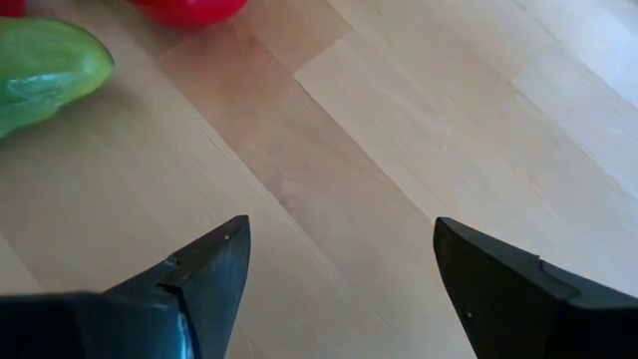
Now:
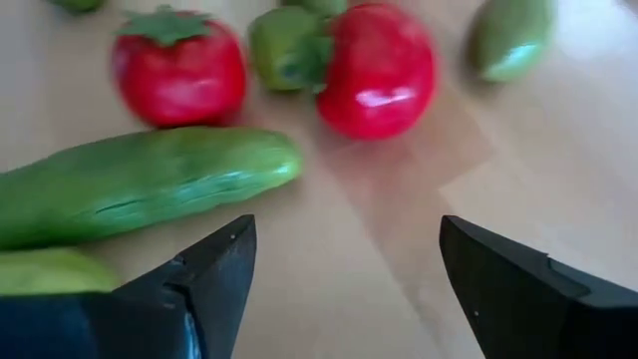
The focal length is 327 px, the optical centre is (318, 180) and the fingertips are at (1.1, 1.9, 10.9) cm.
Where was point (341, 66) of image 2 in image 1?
out of view
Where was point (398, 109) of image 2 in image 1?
out of view
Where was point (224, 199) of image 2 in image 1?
[22, 121]
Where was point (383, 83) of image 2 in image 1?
out of view
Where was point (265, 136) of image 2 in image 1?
[58, 26]
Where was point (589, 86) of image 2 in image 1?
out of view
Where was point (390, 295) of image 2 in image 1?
[252, 195]
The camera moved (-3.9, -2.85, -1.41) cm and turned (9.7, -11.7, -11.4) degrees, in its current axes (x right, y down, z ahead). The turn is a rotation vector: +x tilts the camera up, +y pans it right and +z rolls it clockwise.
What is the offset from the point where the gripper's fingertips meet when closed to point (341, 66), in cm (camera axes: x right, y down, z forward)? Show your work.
Same point in image 1: out of view, so can't triangulate
Depth by eye: about 15.6 cm
Right of the camera = (x - centre x) * depth / focal length = (341 - 318) * 15.6 / 327 = 1.1 cm
Down from the camera = (y - centre y) * depth / focal length = (66 - 180) * 15.6 / 327 = -5.4 cm
Offset = (right, down, depth) - fingertips = (1.1, -5.4, 15.6) - (1.1, 1.9, 10.9) = (0.0, -7.3, 4.7) cm
If I closed now, would that point be between the fingertips? no
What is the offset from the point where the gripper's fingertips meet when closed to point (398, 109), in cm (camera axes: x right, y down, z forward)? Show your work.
Same point in image 1: out of view, so can't triangulate
Depth by eye: about 15.9 cm
Right of the camera = (x - centre x) * depth / focal length = (398 - 318) * 15.9 / 327 = 3.9 cm
Down from the camera = (y - centre y) * depth / focal length = (109 - 180) * 15.9 / 327 = -3.5 cm
Offset = (right, down, depth) - fingertips = (3.9, -3.5, 15.9) - (1.1, 1.9, 10.9) = (2.8, -5.4, 5.0) cm
If I closed now, would that point be between the fingertips? no
